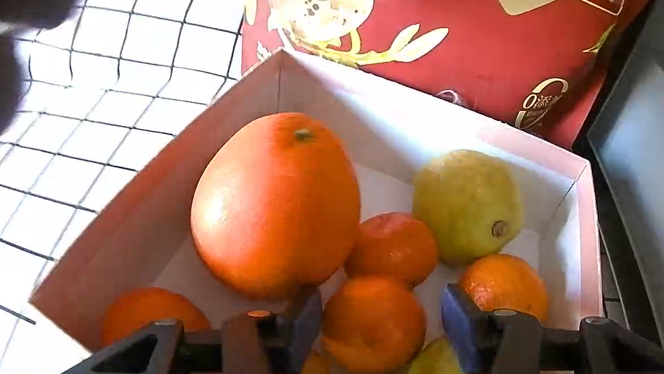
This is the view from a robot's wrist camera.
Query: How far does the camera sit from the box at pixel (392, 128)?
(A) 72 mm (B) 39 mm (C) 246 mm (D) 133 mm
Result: C
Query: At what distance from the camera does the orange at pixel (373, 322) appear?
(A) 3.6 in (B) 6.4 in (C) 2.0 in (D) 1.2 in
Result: B
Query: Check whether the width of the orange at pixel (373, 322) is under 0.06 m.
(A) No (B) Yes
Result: B
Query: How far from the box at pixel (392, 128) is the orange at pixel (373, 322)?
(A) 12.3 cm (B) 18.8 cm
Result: A
